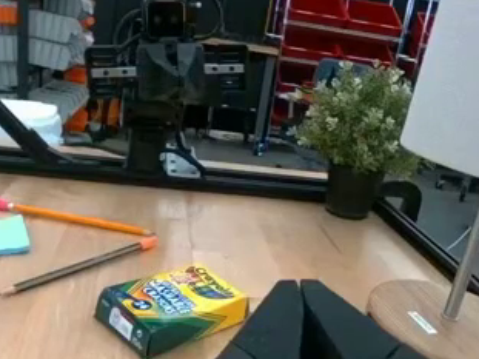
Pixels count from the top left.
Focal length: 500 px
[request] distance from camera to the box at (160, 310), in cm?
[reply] 38.8 cm or so.
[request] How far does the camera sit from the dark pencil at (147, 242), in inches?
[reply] 21.4 in, roughly.
